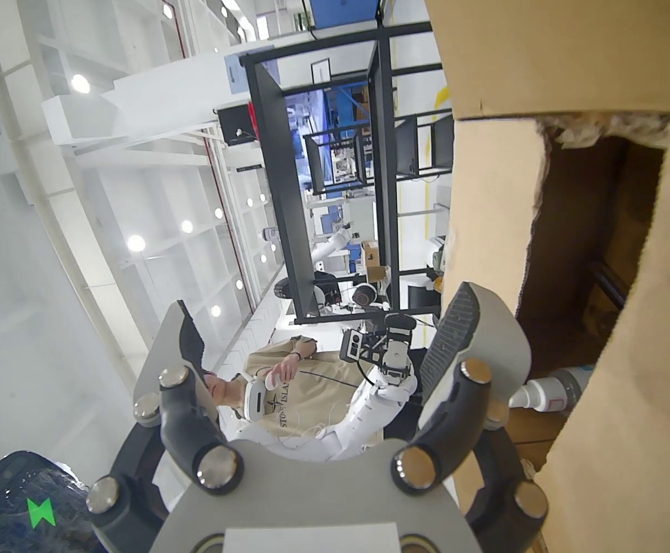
Query: distance camera the surface at <608, 472>
Use millimeters.
Result: 108 mm
Query: Quick one: depth of the surface at <593, 324> (millimeters)?
Result: 286 mm
Query: What depth would a depth sensor at the camera report for the surface at <596, 454> (millimeters)?
Result: 116 mm
